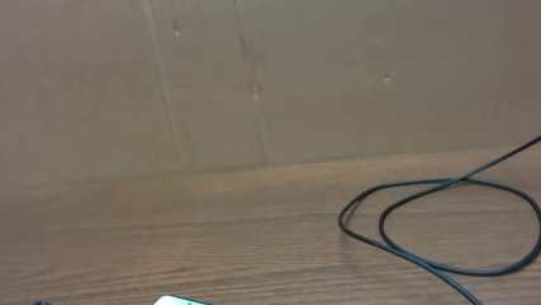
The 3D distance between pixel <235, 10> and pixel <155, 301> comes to 0.395 m.
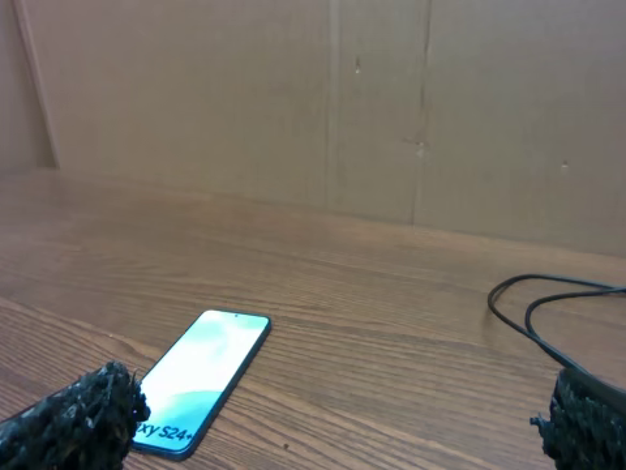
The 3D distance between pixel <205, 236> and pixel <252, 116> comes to 0.223 m.
